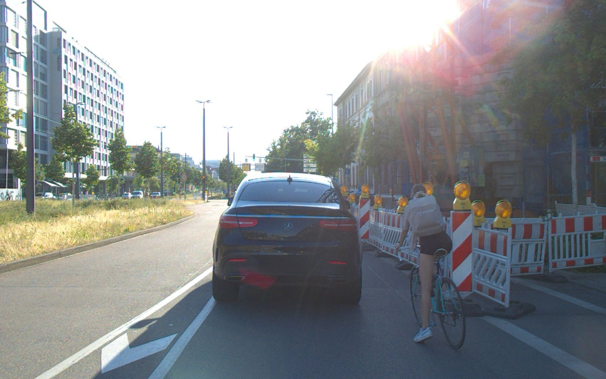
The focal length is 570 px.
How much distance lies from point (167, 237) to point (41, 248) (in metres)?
5.70

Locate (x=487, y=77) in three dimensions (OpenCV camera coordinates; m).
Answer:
(5.30, -3.06, 16.53)

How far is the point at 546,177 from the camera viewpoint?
57.4 feet

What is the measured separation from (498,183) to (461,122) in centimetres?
232

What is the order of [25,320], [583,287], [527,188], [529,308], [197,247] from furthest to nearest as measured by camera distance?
[527,188] → [197,247] → [583,287] → [529,308] → [25,320]

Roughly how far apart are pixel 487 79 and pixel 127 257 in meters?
10.9

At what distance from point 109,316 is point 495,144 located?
12.6 metres

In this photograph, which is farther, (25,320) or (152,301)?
(152,301)

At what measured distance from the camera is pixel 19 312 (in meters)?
7.01

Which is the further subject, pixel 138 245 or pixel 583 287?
pixel 138 245

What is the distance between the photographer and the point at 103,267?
10892mm

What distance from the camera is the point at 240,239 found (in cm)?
705

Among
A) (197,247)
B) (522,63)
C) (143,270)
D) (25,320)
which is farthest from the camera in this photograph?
(197,247)

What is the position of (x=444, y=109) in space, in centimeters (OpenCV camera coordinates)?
(364, -195, 1472)

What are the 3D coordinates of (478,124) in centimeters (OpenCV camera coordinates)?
(516, -182, 1693)

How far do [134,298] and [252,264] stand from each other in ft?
6.71

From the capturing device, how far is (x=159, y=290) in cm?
868

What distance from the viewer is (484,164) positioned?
50.8 ft

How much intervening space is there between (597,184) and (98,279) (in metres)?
15.4

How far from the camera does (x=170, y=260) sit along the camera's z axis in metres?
12.1

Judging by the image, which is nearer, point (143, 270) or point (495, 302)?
point (495, 302)

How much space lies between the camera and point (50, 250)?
12151 millimetres

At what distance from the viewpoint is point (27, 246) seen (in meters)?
12.1
